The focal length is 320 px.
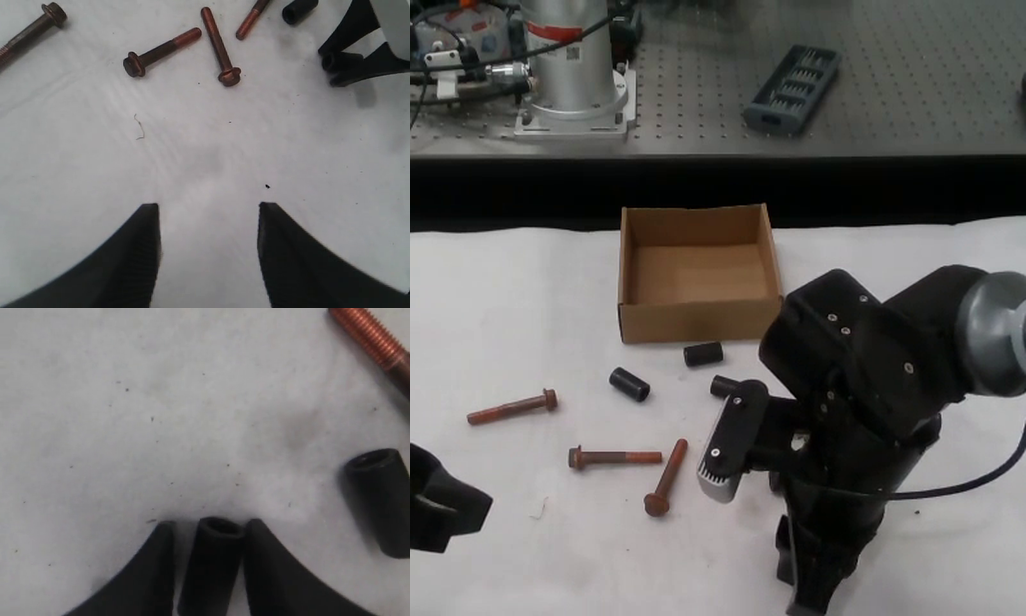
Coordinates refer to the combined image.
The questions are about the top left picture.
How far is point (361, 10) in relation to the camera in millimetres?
248

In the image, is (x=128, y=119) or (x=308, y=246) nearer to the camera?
(x=308, y=246)

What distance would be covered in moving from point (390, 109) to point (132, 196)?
257 millimetres

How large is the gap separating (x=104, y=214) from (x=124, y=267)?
0.527 feet

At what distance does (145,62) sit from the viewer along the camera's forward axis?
0.815 feet

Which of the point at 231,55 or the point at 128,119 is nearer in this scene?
the point at 128,119

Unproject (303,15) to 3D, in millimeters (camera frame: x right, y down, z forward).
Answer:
(92, -117, 299)

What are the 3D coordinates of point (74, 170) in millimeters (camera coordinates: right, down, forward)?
(-93, 22, 227)

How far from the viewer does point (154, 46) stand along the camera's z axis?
0.865ft

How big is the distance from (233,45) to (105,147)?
142 mm

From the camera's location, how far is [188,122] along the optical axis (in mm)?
257

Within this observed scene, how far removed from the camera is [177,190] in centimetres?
24.2

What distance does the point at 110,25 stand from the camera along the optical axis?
258 mm

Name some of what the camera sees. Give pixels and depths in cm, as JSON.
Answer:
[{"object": "copper-coloured flanged bolts", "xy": [221, 45], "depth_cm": 26.9}]

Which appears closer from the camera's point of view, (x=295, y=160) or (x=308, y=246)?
(x=308, y=246)

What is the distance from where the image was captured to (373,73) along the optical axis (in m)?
0.251

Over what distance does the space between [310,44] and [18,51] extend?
249 mm

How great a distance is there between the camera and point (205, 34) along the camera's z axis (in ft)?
0.913
